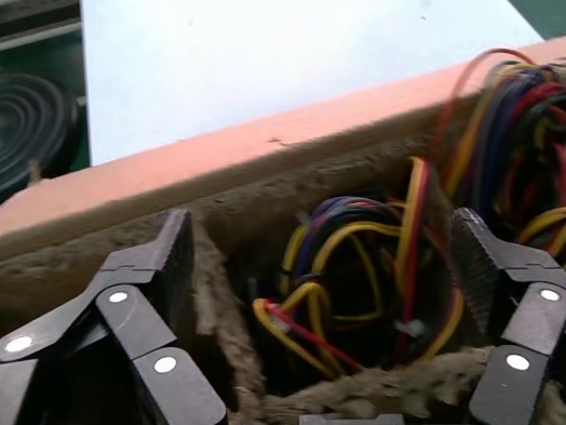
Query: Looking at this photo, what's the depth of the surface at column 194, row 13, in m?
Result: 0.618m.
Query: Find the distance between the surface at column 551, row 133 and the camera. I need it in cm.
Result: 19.4cm.
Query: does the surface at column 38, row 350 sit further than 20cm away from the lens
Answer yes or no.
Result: No.
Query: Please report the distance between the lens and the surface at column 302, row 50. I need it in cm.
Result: 56.3cm.
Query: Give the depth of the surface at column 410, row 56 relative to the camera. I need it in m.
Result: 0.539m.
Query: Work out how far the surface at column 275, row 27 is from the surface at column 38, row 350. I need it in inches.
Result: 22.2in.
